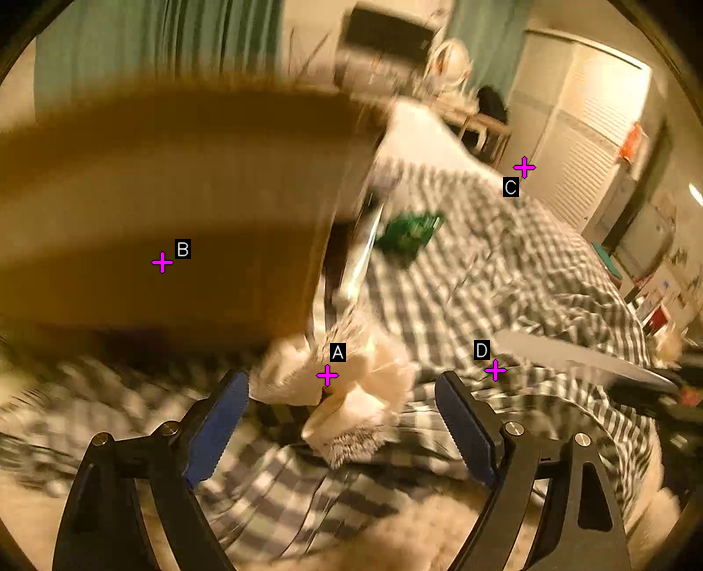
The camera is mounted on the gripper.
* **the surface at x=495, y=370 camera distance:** 18.6 centimetres
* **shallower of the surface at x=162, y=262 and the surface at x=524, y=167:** the surface at x=162, y=262
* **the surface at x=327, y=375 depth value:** 11.6 centimetres
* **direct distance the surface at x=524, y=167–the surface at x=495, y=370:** 273.7 centimetres
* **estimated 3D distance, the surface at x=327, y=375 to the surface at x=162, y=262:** 8.4 centimetres
